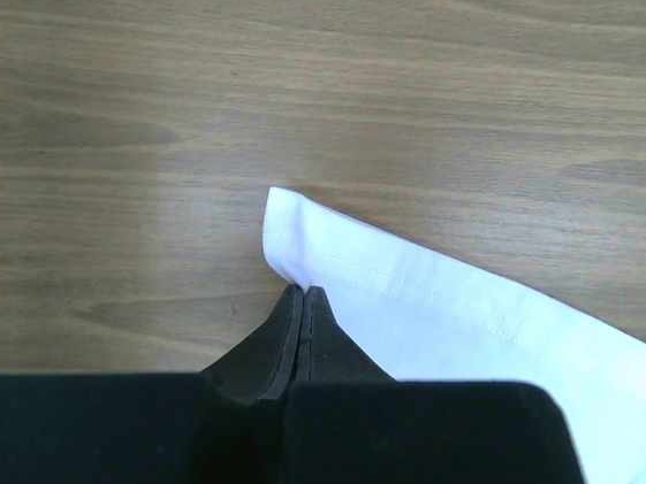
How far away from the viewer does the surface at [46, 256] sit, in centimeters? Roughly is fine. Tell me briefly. From where the picture was taken, the surface at [46, 256] is about 18 centimeters away.
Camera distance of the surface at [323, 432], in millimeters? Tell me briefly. The surface at [323, 432] is at a depth of 31 millimeters.
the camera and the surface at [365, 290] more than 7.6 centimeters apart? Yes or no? Yes.
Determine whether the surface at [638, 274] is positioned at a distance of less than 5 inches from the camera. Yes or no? No.
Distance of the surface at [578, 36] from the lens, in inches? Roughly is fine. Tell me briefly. Relative to the camera, the surface at [578, 36] sits at a depth of 6 inches.
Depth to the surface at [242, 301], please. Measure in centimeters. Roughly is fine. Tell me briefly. From the lens, the surface at [242, 301] is about 18 centimeters away.
